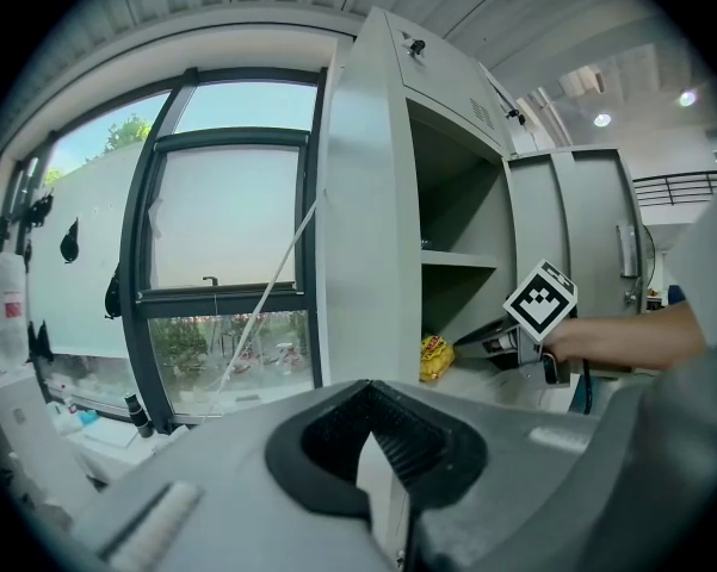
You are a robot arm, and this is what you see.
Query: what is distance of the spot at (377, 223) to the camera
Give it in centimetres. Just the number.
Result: 20.4
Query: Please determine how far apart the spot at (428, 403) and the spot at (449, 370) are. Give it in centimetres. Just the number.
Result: 28.1
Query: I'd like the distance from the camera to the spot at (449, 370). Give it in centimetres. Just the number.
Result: 29.1
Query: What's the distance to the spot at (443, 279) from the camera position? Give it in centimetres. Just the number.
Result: 47.3
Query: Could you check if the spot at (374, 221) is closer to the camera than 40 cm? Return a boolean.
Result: True
